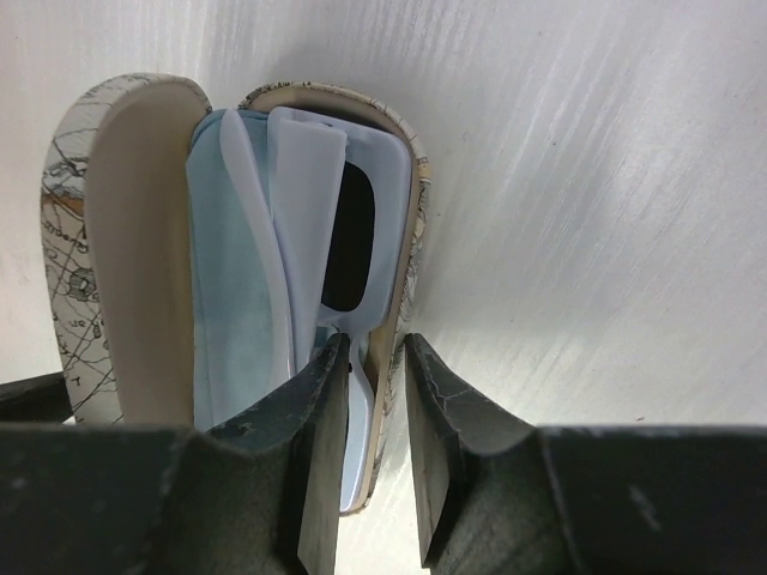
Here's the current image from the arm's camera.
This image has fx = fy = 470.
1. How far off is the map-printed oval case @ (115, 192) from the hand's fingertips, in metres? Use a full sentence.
The map-printed oval case is located 0.086m from the end effector's fingertips.
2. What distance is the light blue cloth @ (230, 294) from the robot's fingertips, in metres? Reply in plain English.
Straight-line range from the fingertips to the light blue cloth @ (230, 294): 0.049m.
